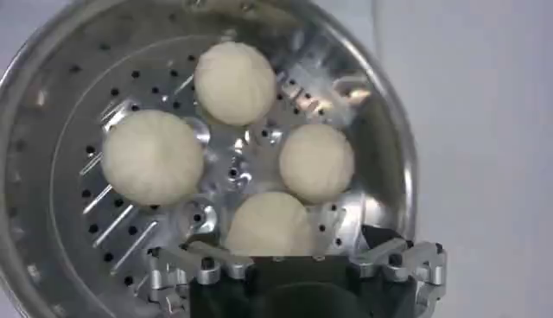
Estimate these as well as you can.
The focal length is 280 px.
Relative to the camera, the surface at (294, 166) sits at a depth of 9.6 inches.
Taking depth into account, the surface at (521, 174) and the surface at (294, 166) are 16.0 inches apart.
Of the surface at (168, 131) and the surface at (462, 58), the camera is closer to the surface at (168, 131).
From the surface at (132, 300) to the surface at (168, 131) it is 5.0 inches.
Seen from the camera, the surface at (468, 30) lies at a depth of 18.0 inches.
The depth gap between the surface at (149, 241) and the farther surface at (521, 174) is 8.1 inches.
